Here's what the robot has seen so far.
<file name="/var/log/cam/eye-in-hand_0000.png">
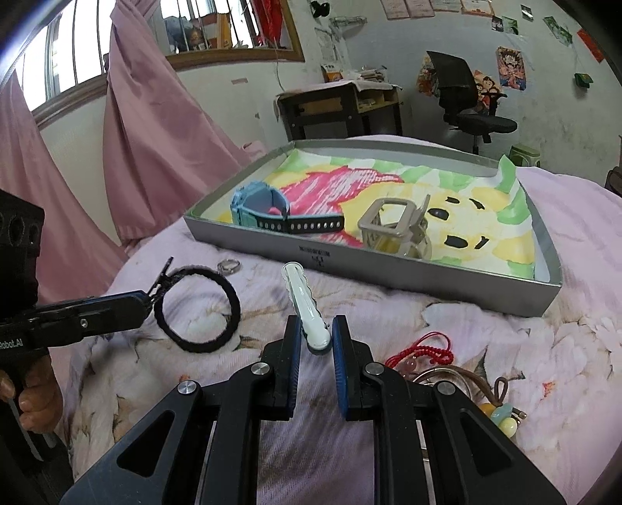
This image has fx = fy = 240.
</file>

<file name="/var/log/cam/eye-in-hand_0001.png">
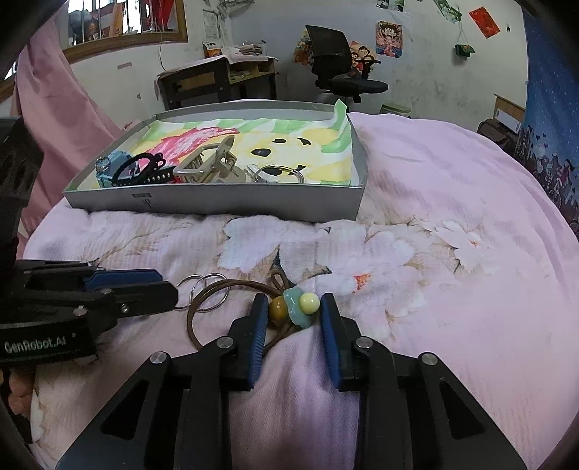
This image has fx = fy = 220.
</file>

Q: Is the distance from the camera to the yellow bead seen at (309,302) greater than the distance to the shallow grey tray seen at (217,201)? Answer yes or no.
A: no
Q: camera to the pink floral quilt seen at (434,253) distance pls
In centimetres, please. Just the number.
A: 13.0
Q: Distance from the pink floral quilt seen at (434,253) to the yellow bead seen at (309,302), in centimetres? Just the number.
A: 9.5
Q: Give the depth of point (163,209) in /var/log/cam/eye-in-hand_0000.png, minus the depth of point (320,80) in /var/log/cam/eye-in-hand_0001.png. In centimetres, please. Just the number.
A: -81.3
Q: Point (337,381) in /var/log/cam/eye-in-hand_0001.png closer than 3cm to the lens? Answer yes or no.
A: no
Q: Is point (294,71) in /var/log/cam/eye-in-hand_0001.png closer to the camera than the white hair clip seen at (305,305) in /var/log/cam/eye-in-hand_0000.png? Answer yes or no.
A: no
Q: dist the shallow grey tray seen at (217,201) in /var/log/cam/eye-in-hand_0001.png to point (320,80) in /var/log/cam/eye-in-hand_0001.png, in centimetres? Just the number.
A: 173.7
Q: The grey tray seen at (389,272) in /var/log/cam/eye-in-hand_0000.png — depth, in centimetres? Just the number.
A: 14.8
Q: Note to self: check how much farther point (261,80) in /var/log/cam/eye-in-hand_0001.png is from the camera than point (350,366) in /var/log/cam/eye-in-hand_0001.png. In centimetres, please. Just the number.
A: 153.9
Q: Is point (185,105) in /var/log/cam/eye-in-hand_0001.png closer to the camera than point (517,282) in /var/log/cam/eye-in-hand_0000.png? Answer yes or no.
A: no
